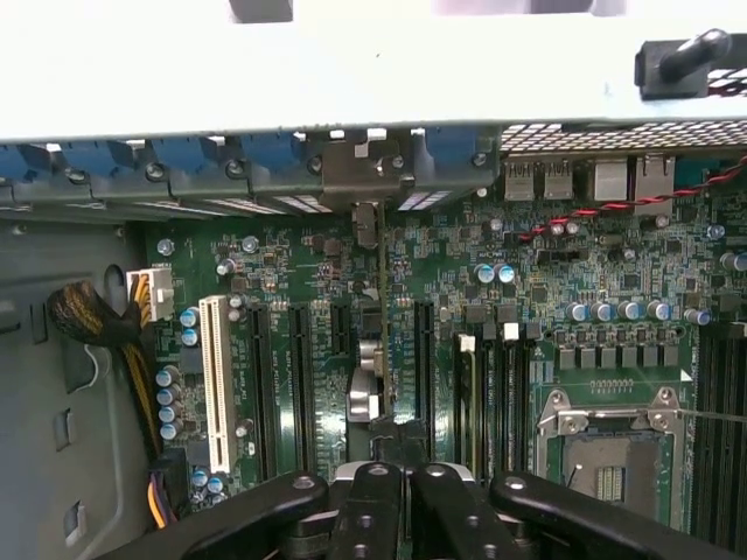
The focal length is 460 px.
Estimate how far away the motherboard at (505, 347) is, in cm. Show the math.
Real span ≈ 27.6 cm
Edge pixels: (156, 332), (701, 356)
Span in pixels = √((701 - 156)² + (356 - 332)²) = 546 px
Distance = focal length × real span / span in pixels = 460 × 27.6 / 546 = 23.3 cm
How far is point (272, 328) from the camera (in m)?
0.229
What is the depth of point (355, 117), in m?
0.074
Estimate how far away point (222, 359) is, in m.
0.220
